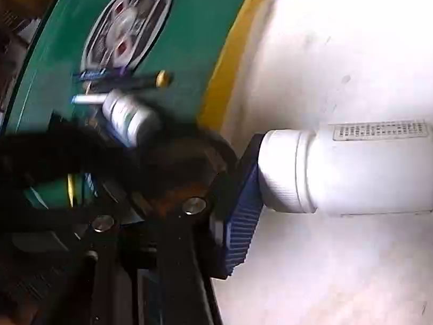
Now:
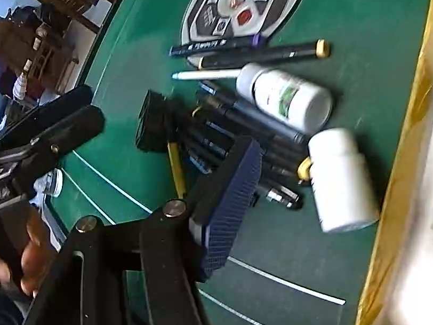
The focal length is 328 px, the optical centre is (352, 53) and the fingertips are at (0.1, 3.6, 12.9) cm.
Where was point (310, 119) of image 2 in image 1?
[139, 138]
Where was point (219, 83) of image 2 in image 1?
[97, 107]
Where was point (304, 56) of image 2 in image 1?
[149, 85]
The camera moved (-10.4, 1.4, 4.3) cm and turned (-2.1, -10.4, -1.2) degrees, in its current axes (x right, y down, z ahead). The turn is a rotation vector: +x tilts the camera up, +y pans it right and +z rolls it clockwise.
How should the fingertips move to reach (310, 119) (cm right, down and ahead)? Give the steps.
Match in image 1: (139, 138)
Lens distortion: too large to triangulate
Estimated depth ≈ 22.2 cm
Right of the camera = (x - centre x) * depth / focal length = (310 - 352) * 22.2 / 328 = -2.8 cm
Down from the camera = (y - centre y) * depth / focal length = (119 - 53) * 22.2 / 328 = 4.5 cm
From the fingertips = (right, down, depth) - fingertips = (-2.8, 4.5, 22.2) - (0.1, 3.6, 12.9) = (-2.9, 0.9, 9.3) cm
If I closed now, would that point be between the fingertips? no
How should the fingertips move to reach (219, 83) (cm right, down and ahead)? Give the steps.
Match in image 1: (97, 107)
Lens distortion: too large to triangulate
Estimated depth ≈ 30.4 cm
Right of the camera ≈ -13.1 cm
Down from the camera ≈ 2.9 cm
From the fingertips = (right, down, depth) - fingertips = (-13.1, 2.9, 30.4) - (0.1, 3.6, 12.9) = (-13.2, -0.7, 17.5) cm
If I closed now, would that point be between the fingertips? no
